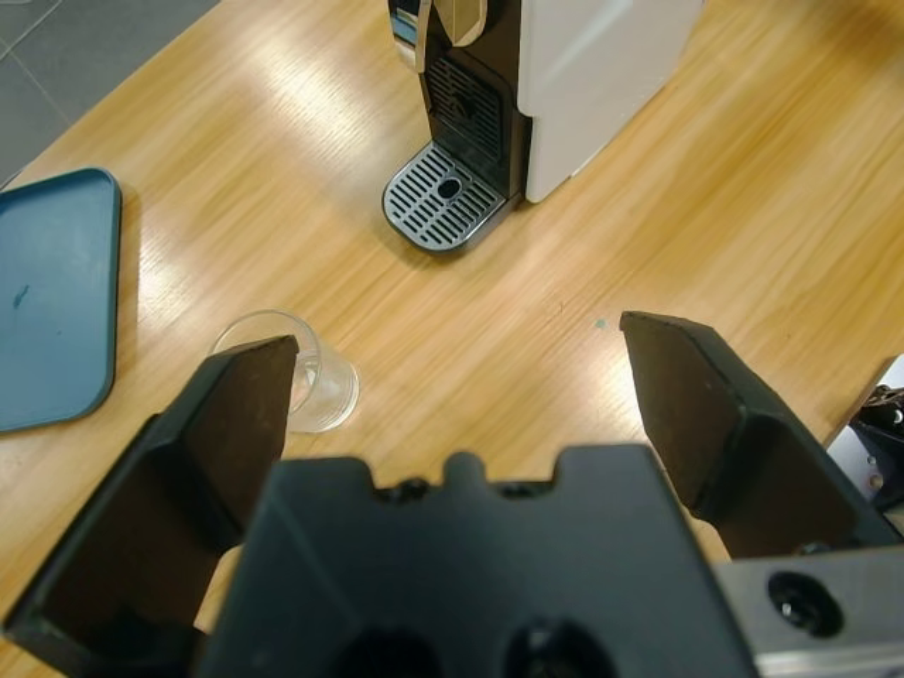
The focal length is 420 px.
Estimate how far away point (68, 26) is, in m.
1.509
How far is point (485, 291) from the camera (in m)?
0.337
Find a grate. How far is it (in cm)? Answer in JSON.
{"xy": [438, 204], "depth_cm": 33.0}
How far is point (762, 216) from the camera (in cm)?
33.1
